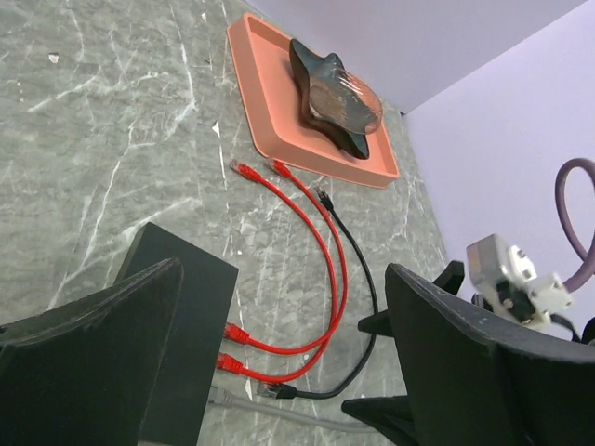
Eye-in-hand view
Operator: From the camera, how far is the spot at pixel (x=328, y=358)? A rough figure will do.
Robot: 441 mm
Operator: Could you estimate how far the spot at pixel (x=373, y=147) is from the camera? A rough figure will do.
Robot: 712 mm
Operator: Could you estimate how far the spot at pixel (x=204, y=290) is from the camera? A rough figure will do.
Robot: 328 mm
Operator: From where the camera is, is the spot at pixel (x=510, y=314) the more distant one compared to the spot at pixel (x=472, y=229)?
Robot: no
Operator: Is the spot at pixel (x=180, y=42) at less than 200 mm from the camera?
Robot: no
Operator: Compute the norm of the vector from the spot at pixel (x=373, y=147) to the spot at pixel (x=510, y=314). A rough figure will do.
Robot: 528 mm
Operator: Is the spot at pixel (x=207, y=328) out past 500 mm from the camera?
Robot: no
